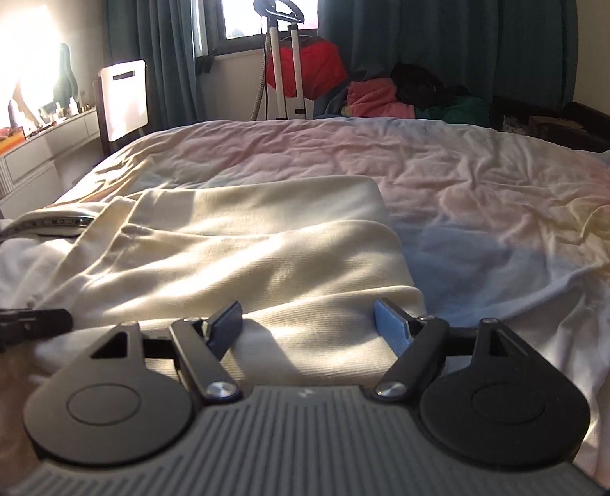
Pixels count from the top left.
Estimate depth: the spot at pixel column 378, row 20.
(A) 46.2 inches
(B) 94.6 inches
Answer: (A)
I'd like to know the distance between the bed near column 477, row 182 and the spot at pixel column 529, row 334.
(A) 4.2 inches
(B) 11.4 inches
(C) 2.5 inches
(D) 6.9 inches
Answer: (B)
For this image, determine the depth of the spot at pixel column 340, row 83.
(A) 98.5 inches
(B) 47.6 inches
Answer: (B)
